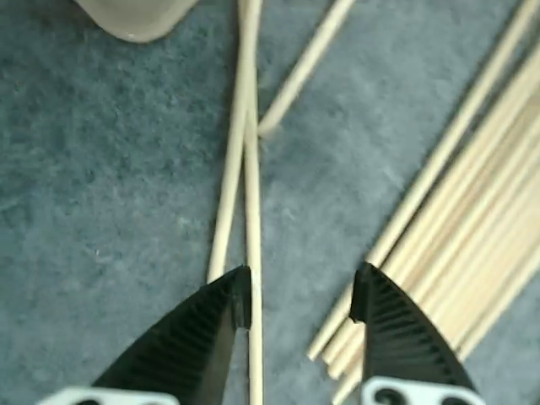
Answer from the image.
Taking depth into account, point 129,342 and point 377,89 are 15.5 centimetres apart.
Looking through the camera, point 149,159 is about 15.8 centimetres away.
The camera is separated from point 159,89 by 15.7 centimetres.
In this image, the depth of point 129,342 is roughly 16.0 centimetres.
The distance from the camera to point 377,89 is 17.4 centimetres.
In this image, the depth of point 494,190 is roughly 18.4 centimetres.
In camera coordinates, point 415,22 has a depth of 17.6 centimetres.
